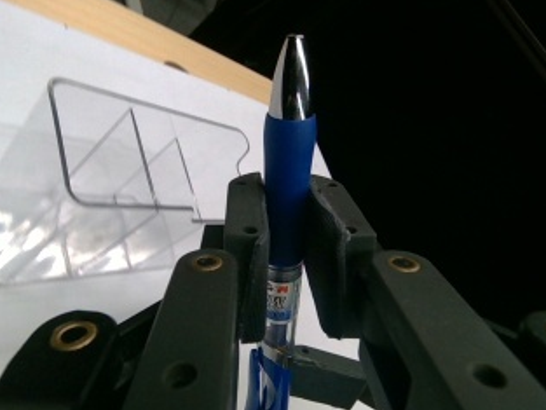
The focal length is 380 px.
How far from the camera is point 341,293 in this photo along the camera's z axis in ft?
0.273

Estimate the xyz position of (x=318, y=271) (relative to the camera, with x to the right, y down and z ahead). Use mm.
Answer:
(11, 17, 96)

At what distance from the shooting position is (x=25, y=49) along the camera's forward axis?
274 mm

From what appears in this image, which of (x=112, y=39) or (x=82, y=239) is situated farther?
(x=112, y=39)

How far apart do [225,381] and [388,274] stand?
0.037 m

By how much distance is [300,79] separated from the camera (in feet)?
0.298

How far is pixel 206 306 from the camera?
0.199ft

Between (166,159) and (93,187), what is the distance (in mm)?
55

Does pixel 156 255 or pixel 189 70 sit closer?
pixel 156 255

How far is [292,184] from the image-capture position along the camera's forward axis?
9.8cm

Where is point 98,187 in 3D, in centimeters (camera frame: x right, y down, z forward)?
(-11.5, -1.2, 24.5)

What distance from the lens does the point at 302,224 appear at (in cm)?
10.4

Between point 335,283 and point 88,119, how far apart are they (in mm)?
158

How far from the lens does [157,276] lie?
0.274 metres

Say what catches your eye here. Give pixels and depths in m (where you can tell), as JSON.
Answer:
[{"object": "clear divided organizer", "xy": [96, 199]}, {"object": "blue pen", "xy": [288, 182], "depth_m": 0.098}]

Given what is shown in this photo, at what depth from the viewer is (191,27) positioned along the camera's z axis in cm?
176.8

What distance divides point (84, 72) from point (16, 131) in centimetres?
9.3

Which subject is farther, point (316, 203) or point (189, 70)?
point (189, 70)
